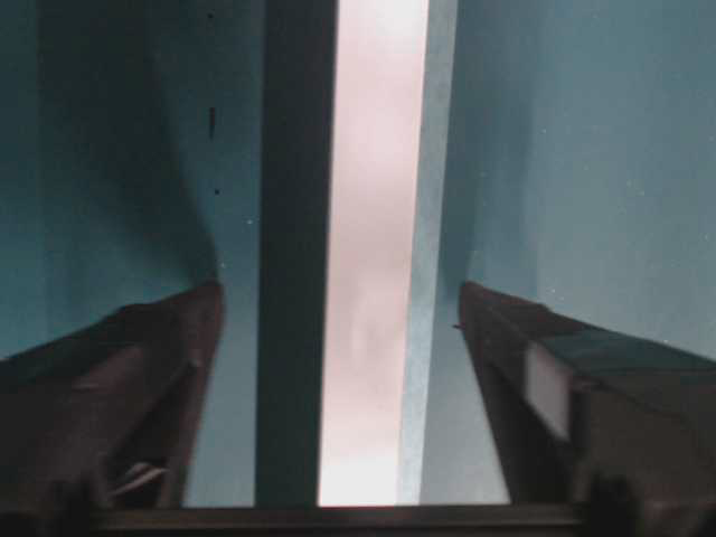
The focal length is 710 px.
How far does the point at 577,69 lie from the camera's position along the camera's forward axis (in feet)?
0.531

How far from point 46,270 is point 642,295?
14.3 centimetres

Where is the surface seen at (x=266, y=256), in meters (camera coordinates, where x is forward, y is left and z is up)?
(0.166, 0.018, 0.002)

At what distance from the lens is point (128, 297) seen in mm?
168

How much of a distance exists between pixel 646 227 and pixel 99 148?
129mm

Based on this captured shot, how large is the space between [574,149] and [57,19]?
120 mm

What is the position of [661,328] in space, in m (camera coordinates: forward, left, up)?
(0.174, -0.078, -0.016)

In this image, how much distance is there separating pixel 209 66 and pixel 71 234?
5.0cm

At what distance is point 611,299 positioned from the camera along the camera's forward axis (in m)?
0.172

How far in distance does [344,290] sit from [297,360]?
0.072ft

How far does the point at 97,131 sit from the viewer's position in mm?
161

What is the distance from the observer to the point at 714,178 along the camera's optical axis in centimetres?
16.7

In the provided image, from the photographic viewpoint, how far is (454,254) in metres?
0.169

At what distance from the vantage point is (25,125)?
16.0cm

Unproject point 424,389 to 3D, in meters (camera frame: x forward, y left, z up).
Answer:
(0.176, -0.020, -0.031)

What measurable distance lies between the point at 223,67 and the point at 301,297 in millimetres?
55

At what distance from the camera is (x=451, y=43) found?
160 mm

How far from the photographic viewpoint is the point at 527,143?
0.540 ft
